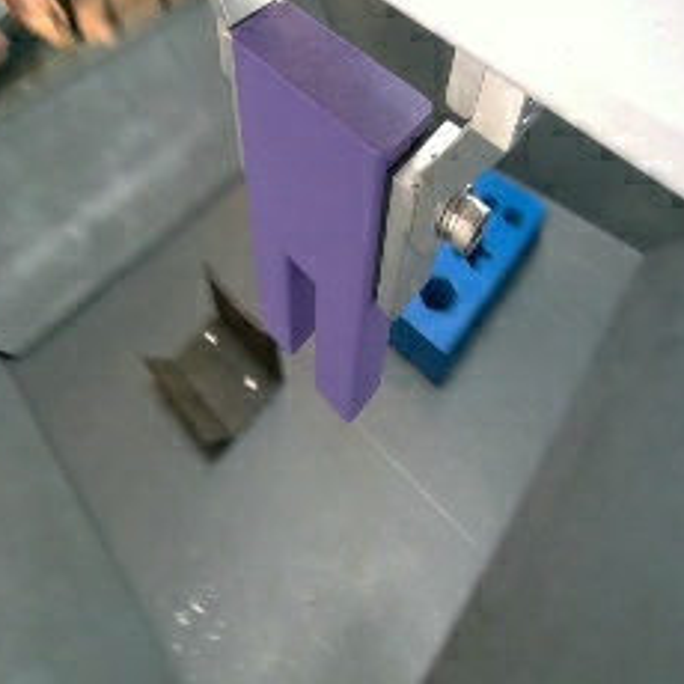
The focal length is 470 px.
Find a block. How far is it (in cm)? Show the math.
Pixel: (438, 322)
Endpoints: (417, 366), (519, 188)
Size in pixels = √((519 - 417)² + (366 - 188)²) = 205 px
Actual size ≈ 23.3 cm
Distance = focal length × actual size / size in pixels = 470 × 23.3 / 205 = 53.4 cm
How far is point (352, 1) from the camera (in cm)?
78.0
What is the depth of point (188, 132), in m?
0.71
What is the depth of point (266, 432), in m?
0.51
